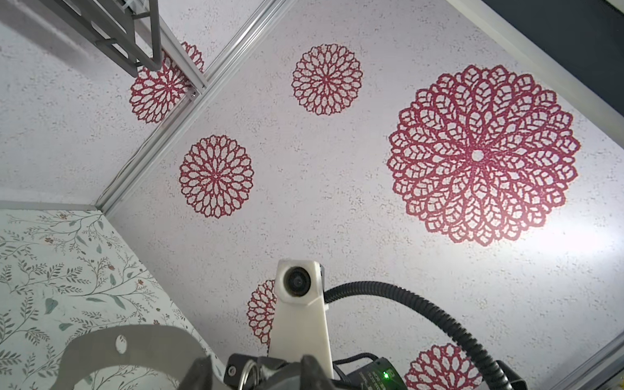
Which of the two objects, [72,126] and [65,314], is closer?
[65,314]

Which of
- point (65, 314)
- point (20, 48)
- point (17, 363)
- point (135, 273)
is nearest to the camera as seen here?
point (17, 363)

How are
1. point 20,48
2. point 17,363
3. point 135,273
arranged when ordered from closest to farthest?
point 17,363, point 20,48, point 135,273

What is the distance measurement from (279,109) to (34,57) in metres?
0.499

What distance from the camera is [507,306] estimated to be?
28.36 inches

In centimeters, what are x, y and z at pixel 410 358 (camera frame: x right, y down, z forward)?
(22.3, 36.3, 70.2)

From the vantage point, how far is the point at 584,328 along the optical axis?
723mm

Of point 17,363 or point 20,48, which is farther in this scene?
point 20,48

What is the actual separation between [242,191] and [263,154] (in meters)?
0.105

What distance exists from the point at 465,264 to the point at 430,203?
0.151 metres

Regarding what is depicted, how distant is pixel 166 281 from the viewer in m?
0.690

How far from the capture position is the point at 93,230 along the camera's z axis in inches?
21.71

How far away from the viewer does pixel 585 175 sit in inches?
29.19

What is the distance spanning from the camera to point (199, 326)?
685mm

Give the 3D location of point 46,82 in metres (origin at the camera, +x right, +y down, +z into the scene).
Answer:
(-0.427, -0.173, 0.384)

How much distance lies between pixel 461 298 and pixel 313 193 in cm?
40.6

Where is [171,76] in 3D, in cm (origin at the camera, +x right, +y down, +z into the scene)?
(-33.0, -26.0, 61.6)

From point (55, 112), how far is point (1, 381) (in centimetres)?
40.2

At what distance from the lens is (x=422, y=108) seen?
0.742 metres

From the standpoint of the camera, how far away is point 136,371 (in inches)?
15.84

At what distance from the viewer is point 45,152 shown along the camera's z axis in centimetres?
45.3

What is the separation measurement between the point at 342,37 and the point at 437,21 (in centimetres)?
21.4
